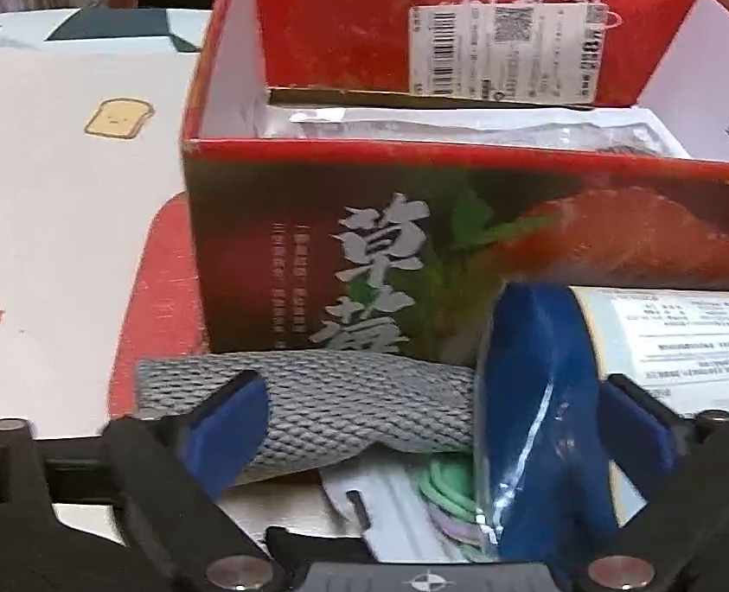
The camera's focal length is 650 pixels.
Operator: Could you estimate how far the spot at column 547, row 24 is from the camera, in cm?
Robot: 37.5cm.
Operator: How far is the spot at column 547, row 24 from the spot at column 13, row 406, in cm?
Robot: 37.1cm.
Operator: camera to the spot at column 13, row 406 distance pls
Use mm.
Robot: 251mm.
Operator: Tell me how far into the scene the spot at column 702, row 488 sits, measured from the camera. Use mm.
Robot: 75mm.
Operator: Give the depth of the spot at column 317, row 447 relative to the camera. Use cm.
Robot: 20.9cm.
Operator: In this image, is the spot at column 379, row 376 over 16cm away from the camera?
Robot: Yes.
